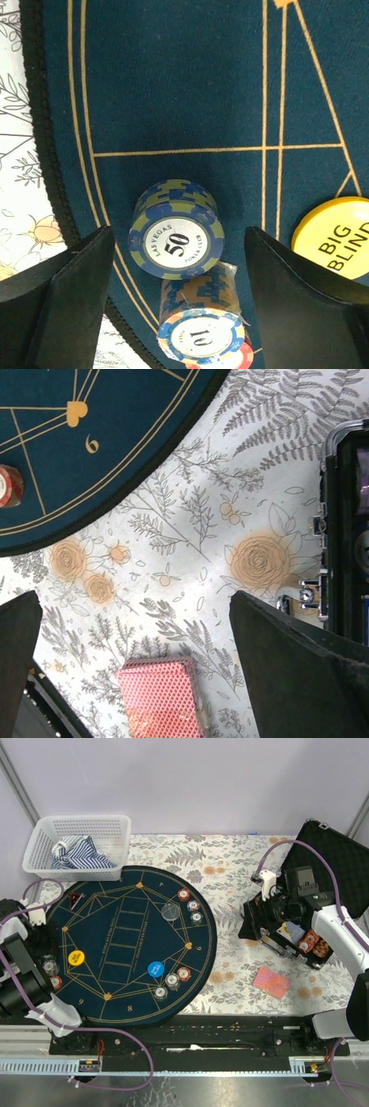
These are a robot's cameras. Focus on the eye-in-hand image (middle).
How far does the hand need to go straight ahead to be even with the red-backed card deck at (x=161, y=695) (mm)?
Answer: 6 mm
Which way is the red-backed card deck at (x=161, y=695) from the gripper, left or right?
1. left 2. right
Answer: 2
